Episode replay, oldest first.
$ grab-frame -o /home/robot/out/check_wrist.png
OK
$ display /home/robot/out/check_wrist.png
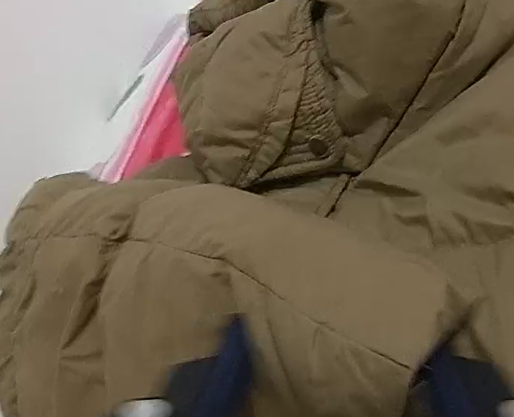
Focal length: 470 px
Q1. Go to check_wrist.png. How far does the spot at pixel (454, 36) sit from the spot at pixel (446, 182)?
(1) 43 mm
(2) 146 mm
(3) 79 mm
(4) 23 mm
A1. 3

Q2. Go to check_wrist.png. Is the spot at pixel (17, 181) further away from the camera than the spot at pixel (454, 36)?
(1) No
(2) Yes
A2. 2

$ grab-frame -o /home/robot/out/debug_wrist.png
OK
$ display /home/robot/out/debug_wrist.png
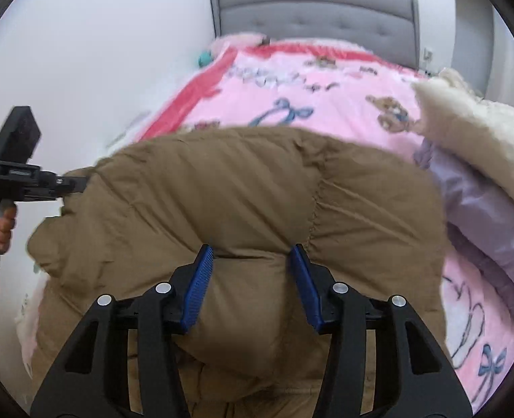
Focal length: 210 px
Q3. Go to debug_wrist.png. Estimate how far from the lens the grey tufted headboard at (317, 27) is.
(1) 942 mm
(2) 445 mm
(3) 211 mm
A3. 1

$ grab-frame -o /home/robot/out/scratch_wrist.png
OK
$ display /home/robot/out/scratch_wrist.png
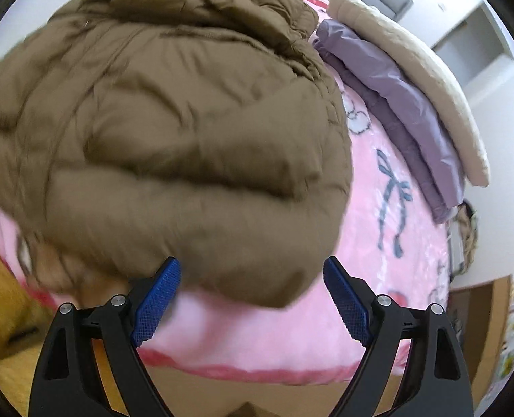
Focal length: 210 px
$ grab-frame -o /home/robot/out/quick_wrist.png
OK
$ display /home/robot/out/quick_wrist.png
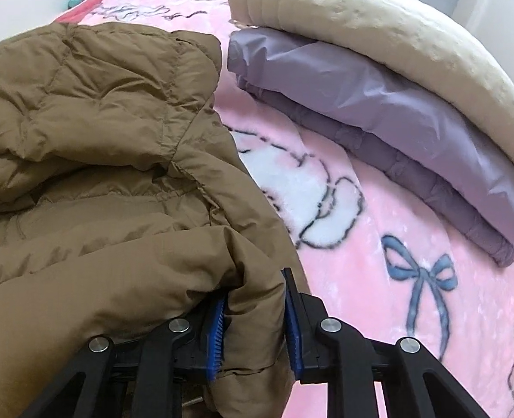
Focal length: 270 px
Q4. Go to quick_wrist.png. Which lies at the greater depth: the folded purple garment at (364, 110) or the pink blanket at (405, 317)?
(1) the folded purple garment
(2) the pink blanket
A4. 1

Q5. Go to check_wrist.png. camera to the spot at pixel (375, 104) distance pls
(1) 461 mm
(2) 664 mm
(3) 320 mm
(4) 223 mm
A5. 4

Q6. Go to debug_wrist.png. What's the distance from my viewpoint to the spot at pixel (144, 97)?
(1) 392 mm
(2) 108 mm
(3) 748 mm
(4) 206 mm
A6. 3

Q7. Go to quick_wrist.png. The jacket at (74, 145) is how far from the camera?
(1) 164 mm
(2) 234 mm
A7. 1

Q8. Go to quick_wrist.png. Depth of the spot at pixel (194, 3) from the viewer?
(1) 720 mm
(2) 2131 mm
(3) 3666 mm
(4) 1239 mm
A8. 1

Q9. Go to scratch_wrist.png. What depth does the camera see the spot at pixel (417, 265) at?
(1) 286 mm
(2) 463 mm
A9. 1

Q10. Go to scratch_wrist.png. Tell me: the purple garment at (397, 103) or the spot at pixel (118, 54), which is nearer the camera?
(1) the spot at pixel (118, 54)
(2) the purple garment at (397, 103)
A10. 1

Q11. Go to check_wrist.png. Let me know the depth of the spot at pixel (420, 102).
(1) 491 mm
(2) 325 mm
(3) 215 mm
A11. 3

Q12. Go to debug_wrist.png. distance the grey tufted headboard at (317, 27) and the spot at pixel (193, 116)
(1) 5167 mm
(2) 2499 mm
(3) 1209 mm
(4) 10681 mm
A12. 3

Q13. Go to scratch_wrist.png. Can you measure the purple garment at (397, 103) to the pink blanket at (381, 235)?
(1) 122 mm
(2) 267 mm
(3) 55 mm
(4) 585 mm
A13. 2

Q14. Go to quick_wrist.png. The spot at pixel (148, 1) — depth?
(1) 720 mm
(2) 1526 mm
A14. 1

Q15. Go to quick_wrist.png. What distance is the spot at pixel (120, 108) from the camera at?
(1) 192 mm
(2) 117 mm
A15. 1

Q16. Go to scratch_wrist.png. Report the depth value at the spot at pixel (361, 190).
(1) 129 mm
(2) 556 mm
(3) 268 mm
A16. 3

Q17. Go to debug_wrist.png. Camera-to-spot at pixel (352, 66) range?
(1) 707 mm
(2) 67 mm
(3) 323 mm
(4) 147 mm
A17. 1

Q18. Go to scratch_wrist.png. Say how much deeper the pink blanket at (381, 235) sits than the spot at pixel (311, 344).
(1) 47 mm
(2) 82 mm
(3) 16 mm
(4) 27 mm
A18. 2

